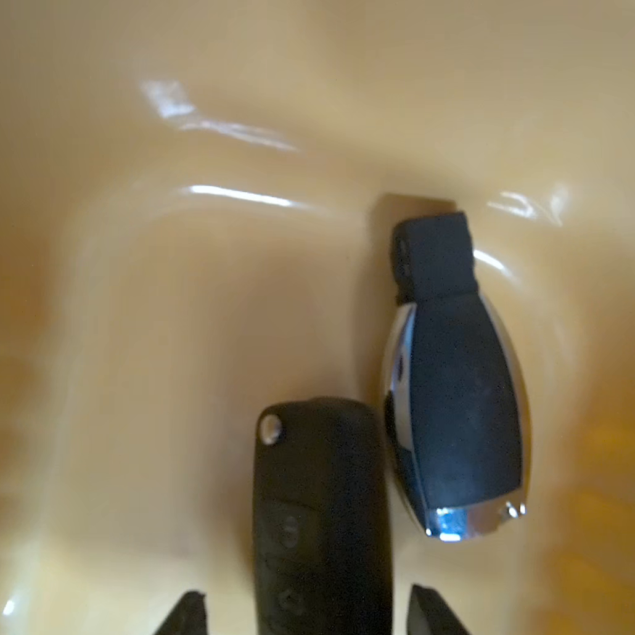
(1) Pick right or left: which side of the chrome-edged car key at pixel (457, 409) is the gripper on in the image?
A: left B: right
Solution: A
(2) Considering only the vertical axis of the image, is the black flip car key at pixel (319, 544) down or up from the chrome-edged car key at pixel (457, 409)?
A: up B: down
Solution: B
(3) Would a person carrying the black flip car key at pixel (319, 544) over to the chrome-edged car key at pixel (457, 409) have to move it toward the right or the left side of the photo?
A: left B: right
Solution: B
